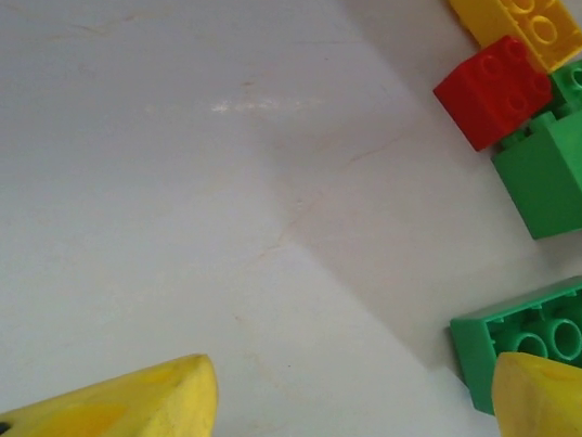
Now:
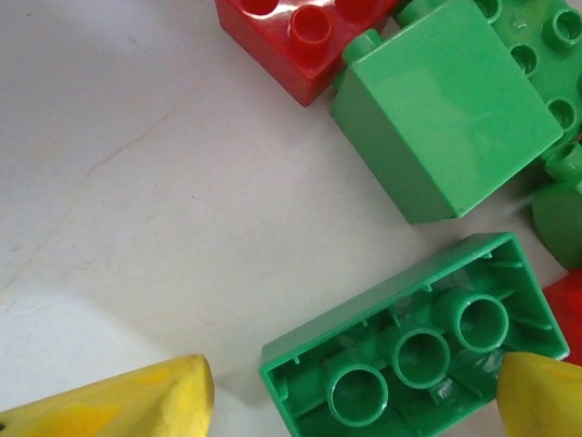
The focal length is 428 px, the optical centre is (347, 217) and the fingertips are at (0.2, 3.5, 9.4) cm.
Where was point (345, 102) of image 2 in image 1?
[520, 150]
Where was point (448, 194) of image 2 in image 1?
out of view
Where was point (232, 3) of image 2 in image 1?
[470, 80]
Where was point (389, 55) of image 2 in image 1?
[565, 127]
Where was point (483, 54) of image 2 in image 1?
out of view
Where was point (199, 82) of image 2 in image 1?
[417, 122]
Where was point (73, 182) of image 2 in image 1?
[340, 166]
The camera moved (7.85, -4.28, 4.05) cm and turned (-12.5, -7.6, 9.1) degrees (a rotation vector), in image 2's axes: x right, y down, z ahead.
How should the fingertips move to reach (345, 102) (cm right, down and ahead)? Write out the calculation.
Same point in image 1: (520, 150)
Lens distortion: small
Without the rotation = (520, 150) rotated by (12.5, 7.6, -9.1) degrees = (583, 5)
Parallax in x = 583 - 345 = 238 px
Pixels from centre = 583 - 347 = 236 px
Depth = (focal length * move right - pixels from centre * move ahead) / parallax = (428 * 7.85 - 236 * 4.05) / 238 = (3359.8 - 955.8) / 238 = 2404 / 238 = 10.1 cm
Right of the camera = (x - centre x) * depth / focal length = (345 - 347) * 10.1 / 428 = 0.0 cm
Down from the camera = (y - centre y) * depth / focal length = (102 - 217) * 10.1 / 428 = -2.7 cm
From the fingertips = (right, down, depth) - fingertips = (0.0, -2.7, 10.1) - (0.2, 3.5, 9.4) = (-0.2, -6.2, 0.7) cm
Between the fingers? no
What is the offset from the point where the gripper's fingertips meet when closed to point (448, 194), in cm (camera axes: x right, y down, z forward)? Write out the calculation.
Same point in image 1: out of view, so can't triangulate
Depth: about 8.7 cm
Right of the camera = (x - centre x) * depth / focal length = (448 - 347) * 8.7 / 428 = 2.1 cm
Down from the camera = (y - centre y) * depth / focal length = (194 - 217) * 8.7 / 428 = -0.5 cm
From the fingertips = (right, down, depth) - fingertips = (2.1, -0.5, 8.7) - (0.2, 3.5, 9.4) = (1.9, -4.0, -0.7) cm
Between the fingers? no
